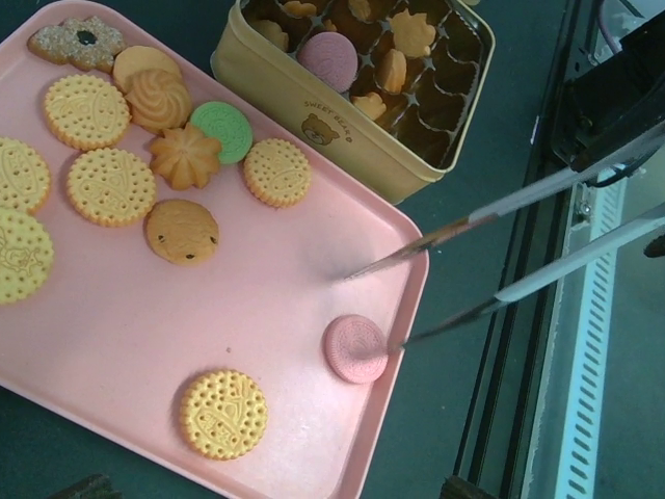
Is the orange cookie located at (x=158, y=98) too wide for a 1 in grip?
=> yes
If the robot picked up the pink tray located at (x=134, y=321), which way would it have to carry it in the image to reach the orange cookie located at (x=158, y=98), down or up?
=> up
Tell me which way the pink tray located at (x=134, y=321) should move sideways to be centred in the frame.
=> right
